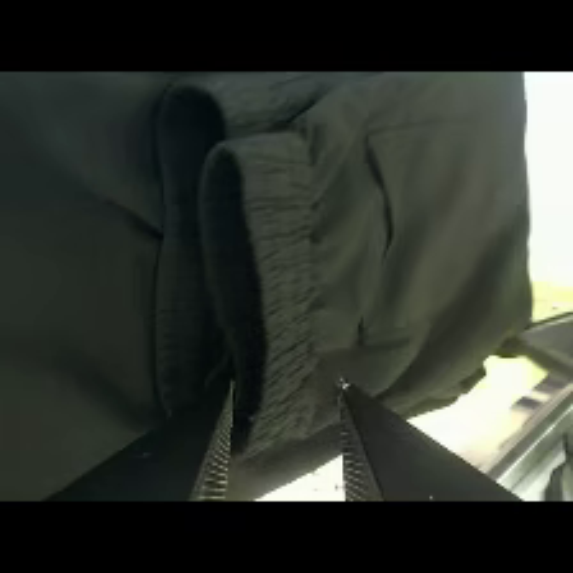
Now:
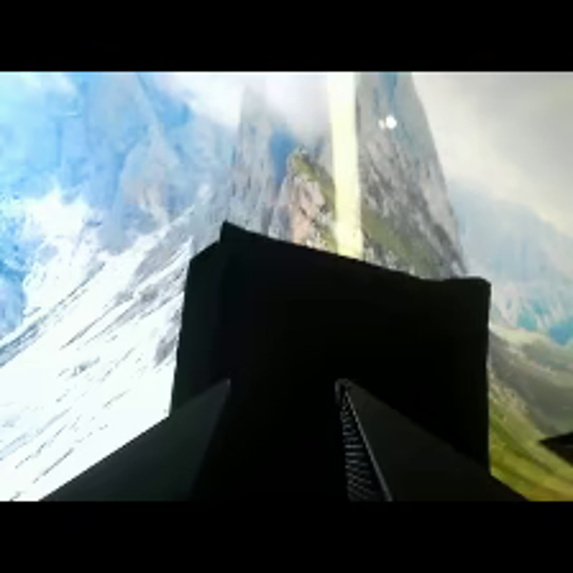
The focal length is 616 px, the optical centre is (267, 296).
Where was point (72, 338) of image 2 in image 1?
out of view
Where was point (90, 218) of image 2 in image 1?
out of view
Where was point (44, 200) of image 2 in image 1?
out of view
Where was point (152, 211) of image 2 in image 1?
out of view
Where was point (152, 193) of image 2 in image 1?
out of view
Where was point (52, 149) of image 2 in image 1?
out of view
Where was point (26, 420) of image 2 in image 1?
out of view
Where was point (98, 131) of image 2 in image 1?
out of view
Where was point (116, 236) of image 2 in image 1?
out of view
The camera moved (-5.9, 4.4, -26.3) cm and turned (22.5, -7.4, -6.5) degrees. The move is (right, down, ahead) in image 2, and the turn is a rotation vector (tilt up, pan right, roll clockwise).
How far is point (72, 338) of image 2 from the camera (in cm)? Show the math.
In image 1: out of view, so can't triangulate
Depth ≈ 41.8 cm
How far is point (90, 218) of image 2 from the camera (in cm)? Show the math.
In image 1: out of view, so can't triangulate
Depth ≈ 43.4 cm
